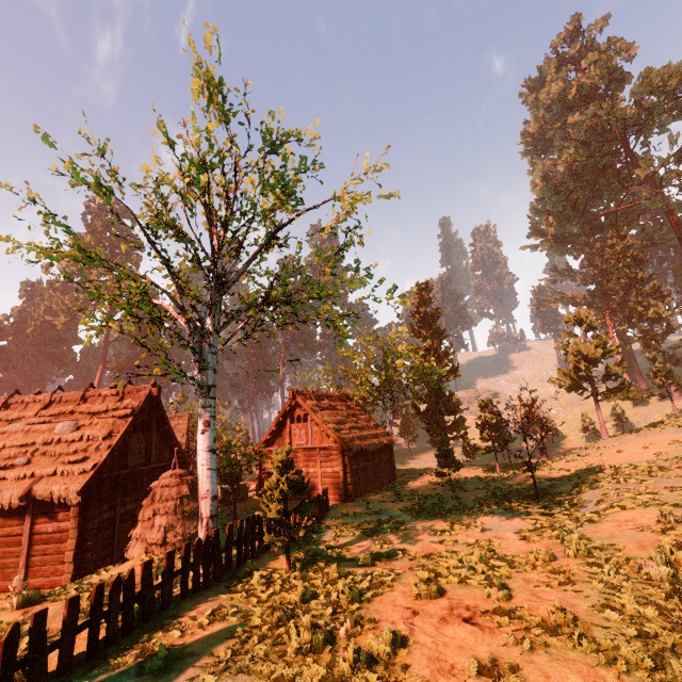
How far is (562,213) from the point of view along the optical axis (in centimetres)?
6097

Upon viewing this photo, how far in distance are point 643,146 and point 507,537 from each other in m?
68.3

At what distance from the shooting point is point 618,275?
4775 cm

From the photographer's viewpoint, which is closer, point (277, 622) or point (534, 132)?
point (277, 622)

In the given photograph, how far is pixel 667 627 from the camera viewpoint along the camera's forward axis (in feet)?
18.2

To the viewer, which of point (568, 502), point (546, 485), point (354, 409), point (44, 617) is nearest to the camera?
point (44, 617)

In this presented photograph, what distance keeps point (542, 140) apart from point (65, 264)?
97042mm

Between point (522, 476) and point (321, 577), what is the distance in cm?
2104

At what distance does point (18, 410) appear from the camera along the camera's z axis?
17.2 metres

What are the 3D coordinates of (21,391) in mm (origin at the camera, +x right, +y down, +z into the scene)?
(-60777, 9639, 64938)

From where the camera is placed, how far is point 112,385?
59.5ft

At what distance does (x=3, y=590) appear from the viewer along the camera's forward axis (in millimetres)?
12570

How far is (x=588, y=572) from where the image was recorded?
7.77m

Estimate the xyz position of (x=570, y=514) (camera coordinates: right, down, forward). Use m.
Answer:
(9.42, 7.10, 13.98)

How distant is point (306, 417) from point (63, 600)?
21451mm

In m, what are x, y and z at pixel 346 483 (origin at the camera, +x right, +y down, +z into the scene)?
(0.39, 9.58, 22.97)

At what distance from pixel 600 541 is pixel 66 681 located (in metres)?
12.6

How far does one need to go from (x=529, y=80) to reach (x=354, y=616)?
9611 cm

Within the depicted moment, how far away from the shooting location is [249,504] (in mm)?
24625

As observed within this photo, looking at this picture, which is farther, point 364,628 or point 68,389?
point 68,389

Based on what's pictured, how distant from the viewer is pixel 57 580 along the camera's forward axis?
1263 centimetres

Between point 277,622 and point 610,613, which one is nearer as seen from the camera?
point 610,613

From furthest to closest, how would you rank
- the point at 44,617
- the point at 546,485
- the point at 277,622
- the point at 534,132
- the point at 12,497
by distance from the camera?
the point at 534,132 → the point at 546,485 → the point at 12,497 → the point at 277,622 → the point at 44,617
